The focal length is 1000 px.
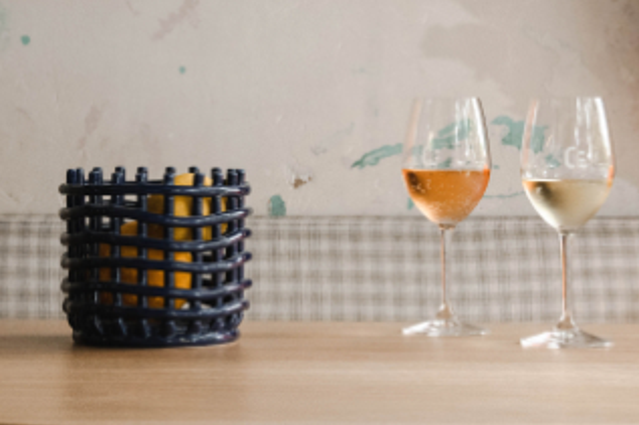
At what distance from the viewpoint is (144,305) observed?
0.95 metres

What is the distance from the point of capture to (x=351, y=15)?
2.13 m

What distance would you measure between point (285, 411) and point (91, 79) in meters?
1.63

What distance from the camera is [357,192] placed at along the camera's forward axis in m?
2.14

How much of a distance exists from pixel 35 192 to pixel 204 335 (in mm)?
1314

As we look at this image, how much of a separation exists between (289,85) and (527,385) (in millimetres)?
1456

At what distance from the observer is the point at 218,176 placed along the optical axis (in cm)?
100

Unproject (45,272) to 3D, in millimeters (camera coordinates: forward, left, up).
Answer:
(1966, 543, -120)

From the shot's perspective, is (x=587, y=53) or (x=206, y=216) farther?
(x=587, y=53)

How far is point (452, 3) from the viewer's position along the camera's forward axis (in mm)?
2124

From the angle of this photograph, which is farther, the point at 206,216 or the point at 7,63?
the point at 7,63

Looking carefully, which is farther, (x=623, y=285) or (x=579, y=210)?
(x=623, y=285)

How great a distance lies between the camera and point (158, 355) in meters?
0.92

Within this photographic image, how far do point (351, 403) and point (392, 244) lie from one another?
1.28 m

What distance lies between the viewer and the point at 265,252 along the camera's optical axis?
1973 millimetres

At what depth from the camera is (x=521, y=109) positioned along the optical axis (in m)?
2.12

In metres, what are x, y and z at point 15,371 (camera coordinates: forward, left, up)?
(0.83, 0.25, -0.13)

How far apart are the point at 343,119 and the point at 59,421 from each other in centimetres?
156

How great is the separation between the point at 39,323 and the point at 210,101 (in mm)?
994

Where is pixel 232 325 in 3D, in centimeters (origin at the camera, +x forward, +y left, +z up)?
(101, 9, -11)

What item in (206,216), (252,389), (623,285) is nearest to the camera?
(252,389)

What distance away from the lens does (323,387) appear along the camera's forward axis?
0.76 m

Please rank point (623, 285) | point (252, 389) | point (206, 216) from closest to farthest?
point (252, 389)
point (206, 216)
point (623, 285)
